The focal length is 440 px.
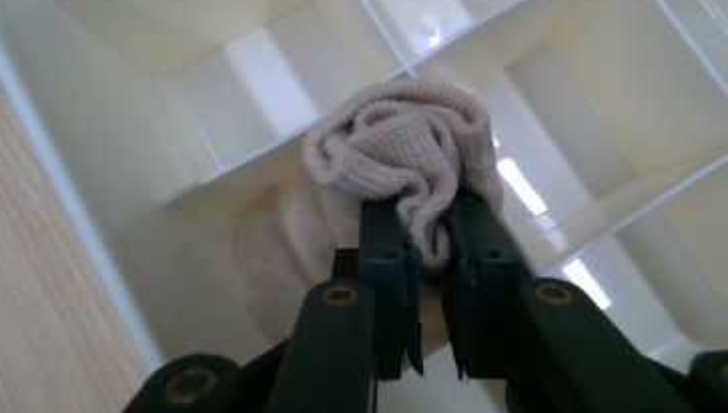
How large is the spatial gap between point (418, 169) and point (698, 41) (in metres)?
0.133

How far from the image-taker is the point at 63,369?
142mm

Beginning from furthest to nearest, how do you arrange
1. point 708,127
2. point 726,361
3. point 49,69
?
point 708,127, point 49,69, point 726,361

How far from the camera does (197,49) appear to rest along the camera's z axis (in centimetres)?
14.6

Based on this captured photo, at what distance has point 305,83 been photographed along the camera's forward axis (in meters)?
0.150

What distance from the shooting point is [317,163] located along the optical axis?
86mm

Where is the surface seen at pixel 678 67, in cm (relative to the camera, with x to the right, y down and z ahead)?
(8.2, -3.6, 10.8)

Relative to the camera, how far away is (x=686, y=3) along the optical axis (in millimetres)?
148

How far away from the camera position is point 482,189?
0.091 m

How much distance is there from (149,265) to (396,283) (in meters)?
0.044

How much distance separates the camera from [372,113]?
88mm

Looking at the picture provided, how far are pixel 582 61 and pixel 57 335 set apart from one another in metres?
0.191

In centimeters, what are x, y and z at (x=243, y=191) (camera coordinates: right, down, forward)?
(-3.2, -0.4, 11.9)

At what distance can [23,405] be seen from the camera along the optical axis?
0.141m

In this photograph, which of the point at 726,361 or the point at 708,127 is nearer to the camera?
the point at 726,361

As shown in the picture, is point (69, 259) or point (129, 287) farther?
point (69, 259)

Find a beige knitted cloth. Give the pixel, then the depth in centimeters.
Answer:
[400, 161], 8.7 centimeters

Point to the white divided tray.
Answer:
[660, 85]

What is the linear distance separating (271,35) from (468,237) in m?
0.112
